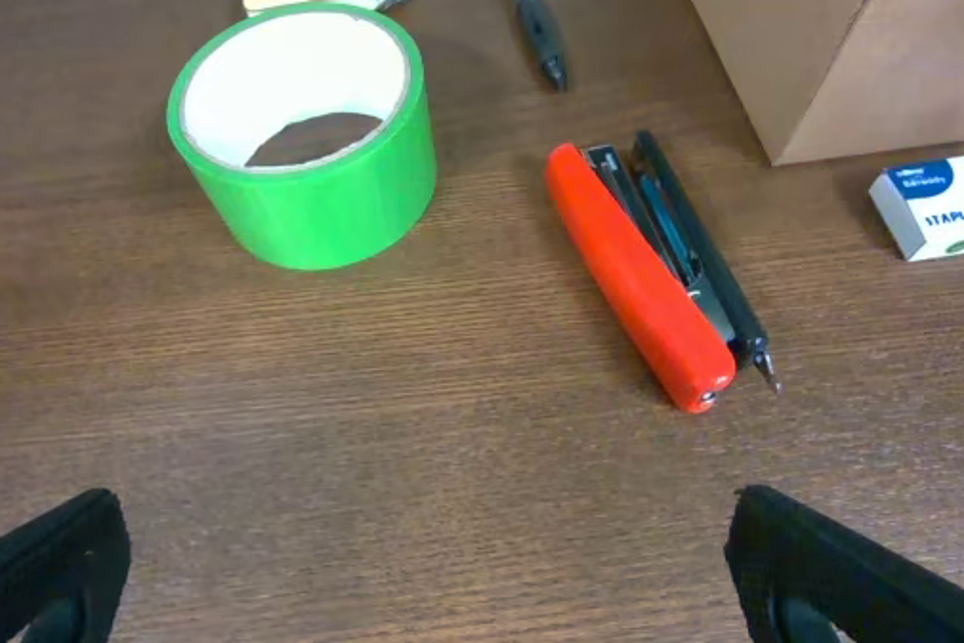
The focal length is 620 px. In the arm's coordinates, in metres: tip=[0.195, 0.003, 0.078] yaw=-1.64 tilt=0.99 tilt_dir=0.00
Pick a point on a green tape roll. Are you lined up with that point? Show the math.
Green tape roll: pixel (314, 60)
Spot straight below the gripper: (466, 584)
Error right in the picture ~ -0.057 m
Error up in the picture ~ 0.188 m
Picture right, in the arm's axes = (cos(yaw), sin(yaw)) = (cos(-1.64), sin(-1.64)) = (-0.069, -0.998)
Picture up, in the arm's axes = (-sin(yaw), cos(yaw)) = (0.998, -0.069)
Move = error right * picture right + error up * picture up = -0.057 * (-0.069, -0.998) + 0.188 * (0.998, -0.069) = (0.192, 0.044) m
Target = tip + move = (0.195, 0.003) + (0.192, 0.044) = (0.387, 0.047) m
Length of the move = sqrt(0.192**2 + 0.044**2) = 0.197 m
Lined up (within 0.02 m)? 0.197 >= 0.02, so no
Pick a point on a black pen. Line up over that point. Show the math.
Black pen: pixel (535, 16)
Spot straight below the gripper: (466, 584)
Error right in the picture ~ 0.035 m
Error up in the picture ~ 0.237 m
Picture right, in the arm's axes = (cos(yaw), sin(yaw)) = (cos(-1.64), sin(-1.64)) = (-0.069, -0.998)
Picture up, in the arm's axes = (-sin(yaw), cos(yaw)) = (0.998, -0.069)
Move = error right * picture right + error up * picture up = 0.035 * (-0.069, -0.998) + 0.237 * (0.998, -0.069) = (0.234, -0.051) m
Target = tip + move = (0.195, 0.003) + (0.234, -0.051) = (0.429, -0.048) m
Length of the move = sqrt(0.234**2 + (-0.051)**2) = 0.239 m
Already lined up (within 0.02 m)? 0.239 >= 0.02, so no
